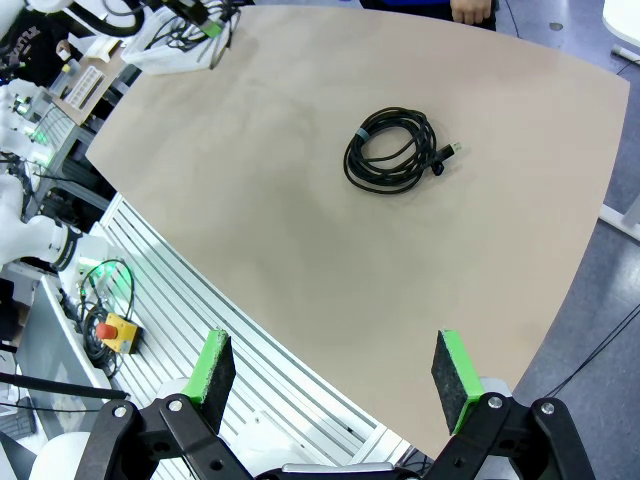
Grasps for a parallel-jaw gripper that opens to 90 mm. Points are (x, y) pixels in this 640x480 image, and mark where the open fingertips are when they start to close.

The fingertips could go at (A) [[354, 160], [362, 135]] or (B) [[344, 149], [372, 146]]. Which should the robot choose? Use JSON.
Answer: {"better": "B", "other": "too_narrow"}

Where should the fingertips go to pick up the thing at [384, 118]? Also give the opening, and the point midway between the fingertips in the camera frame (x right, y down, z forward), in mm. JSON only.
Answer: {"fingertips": [[400, 144], [424, 185]], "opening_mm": 75, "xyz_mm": [123, -112, 468]}

